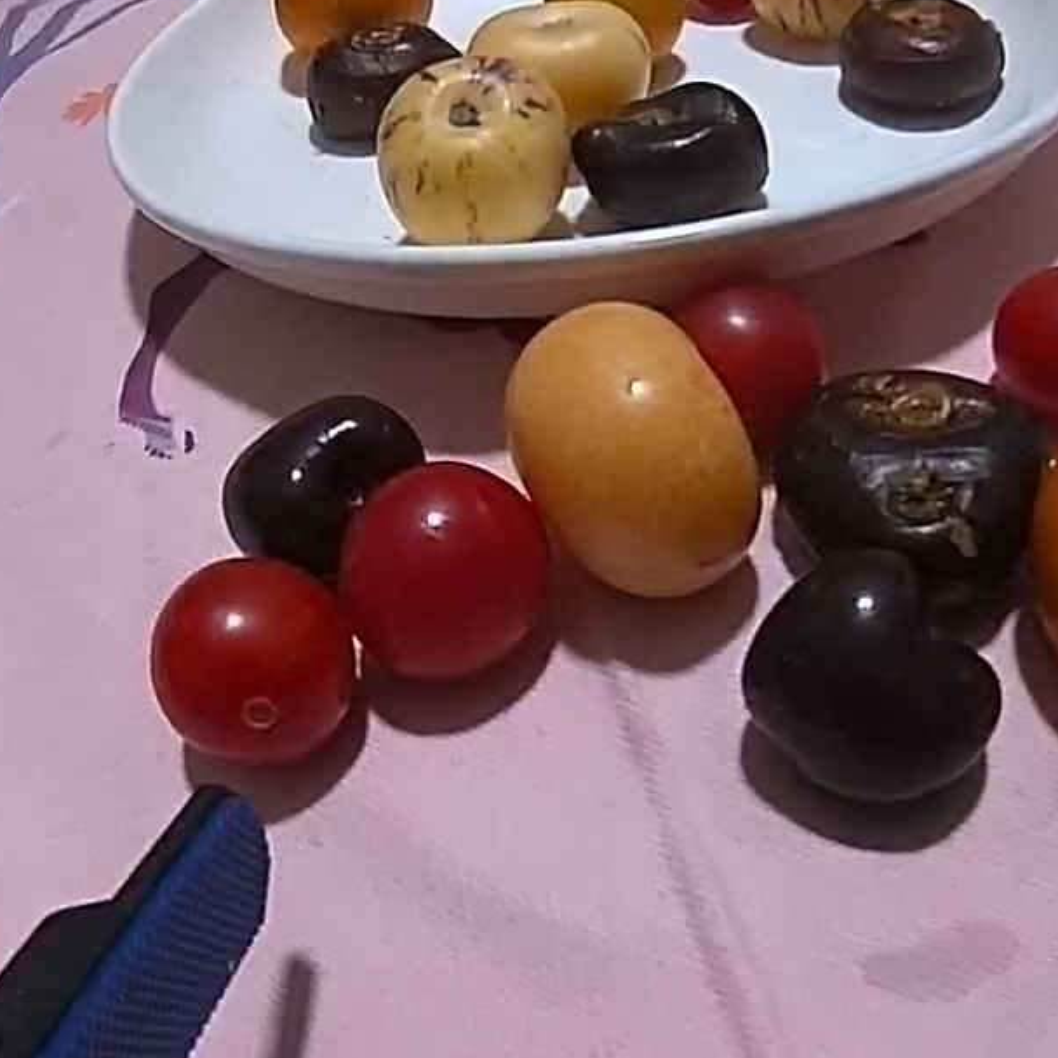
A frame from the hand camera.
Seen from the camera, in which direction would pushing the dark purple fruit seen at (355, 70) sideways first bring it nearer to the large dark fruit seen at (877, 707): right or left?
right
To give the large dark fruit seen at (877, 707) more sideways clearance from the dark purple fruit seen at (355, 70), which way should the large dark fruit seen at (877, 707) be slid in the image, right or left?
right
